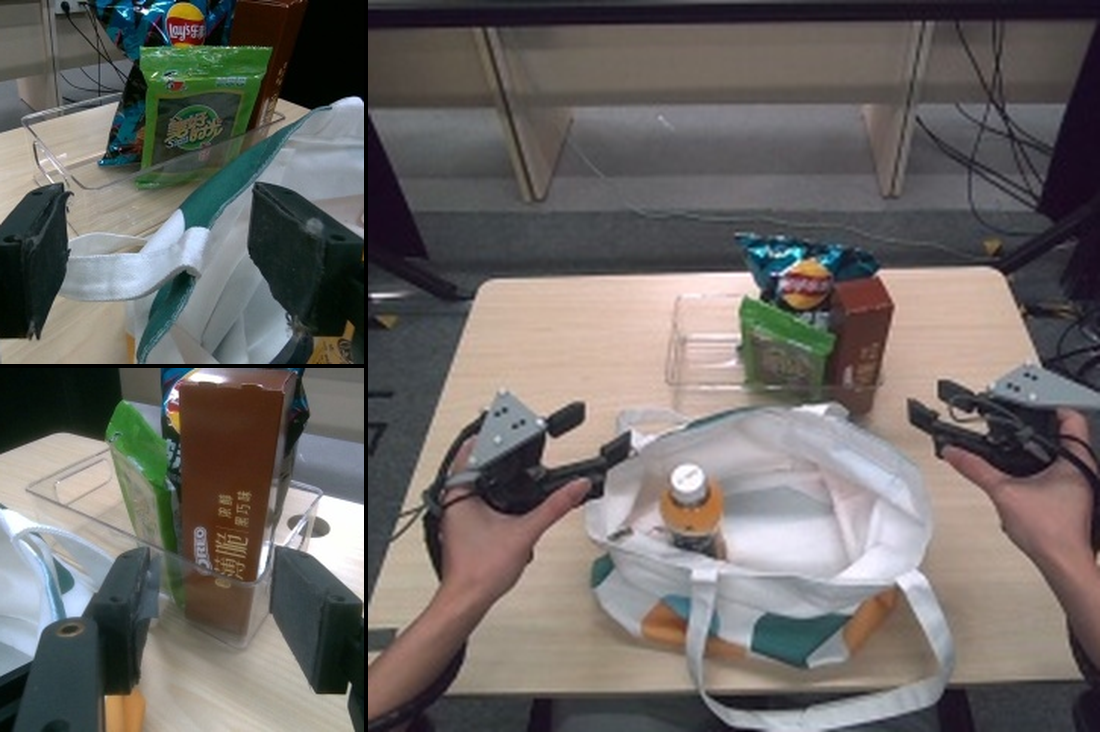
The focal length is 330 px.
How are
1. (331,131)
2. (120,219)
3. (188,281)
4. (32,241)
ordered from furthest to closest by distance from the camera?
(120,219) → (331,131) → (188,281) → (32,241)

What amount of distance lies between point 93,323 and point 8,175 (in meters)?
0.223

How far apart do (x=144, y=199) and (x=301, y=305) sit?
11.18 inches

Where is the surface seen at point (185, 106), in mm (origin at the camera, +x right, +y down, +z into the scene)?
(3, -70, 313)

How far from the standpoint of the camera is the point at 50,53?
1.474m

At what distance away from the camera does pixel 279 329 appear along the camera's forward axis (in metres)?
0.258

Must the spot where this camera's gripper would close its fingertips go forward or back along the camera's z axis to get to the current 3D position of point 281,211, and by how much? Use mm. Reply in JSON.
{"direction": "back", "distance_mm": 23}

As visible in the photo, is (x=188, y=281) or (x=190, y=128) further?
(x=190, y=128)

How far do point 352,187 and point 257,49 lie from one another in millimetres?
143

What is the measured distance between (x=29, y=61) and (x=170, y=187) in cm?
139.6

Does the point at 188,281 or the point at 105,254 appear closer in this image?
the point at 188,281

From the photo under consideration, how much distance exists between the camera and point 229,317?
24.4cm

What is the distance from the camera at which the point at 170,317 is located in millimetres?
132

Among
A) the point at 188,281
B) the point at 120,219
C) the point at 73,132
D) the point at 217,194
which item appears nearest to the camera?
the point at 188,281

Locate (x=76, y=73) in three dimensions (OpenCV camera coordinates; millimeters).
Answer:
(-682, -704, 2061)

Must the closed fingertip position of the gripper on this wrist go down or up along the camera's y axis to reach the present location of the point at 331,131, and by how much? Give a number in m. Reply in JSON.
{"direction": "up", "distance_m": 0.045}

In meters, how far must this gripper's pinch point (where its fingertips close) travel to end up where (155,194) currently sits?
0.250

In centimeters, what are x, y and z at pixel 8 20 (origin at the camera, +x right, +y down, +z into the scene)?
(-72.8, -68.3, 129.2)

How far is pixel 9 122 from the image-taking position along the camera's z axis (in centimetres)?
172.8

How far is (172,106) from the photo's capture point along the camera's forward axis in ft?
1.015

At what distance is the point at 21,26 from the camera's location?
1344 mm

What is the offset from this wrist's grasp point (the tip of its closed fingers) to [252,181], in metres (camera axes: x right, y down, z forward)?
(0.043, -0.008, 0.064)

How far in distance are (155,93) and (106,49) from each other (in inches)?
60.81

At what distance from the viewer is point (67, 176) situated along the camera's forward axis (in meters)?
0.263

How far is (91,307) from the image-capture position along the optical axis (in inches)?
9.95

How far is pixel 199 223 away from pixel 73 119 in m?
0.334

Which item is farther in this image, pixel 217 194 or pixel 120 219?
pixel 120 219
